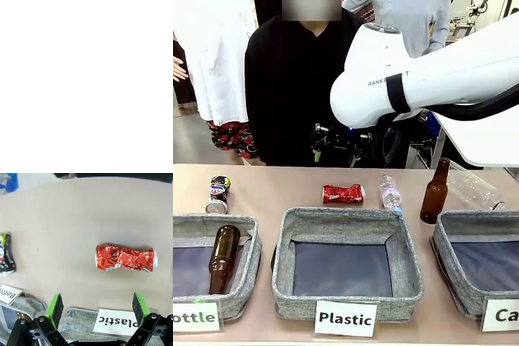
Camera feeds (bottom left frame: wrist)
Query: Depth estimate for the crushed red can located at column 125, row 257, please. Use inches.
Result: 9.8 inches
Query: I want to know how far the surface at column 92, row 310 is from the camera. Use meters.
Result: 0.331 meters
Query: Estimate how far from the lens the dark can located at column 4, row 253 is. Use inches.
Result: 13.9 inches
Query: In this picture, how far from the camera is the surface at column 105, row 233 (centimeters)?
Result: 29.4 centimeters
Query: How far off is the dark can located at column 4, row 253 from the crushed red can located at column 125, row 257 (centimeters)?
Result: 34.8 centimeters
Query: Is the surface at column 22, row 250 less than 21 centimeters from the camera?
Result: no
